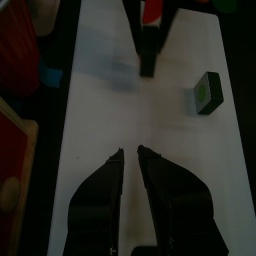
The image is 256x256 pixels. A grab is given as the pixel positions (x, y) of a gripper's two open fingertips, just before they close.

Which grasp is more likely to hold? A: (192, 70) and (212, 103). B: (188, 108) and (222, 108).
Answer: B

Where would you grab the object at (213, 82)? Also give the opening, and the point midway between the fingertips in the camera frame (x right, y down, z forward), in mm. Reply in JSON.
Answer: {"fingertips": [[195, 76], [212, 121]], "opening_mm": 59, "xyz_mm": [115, -38, 234]}

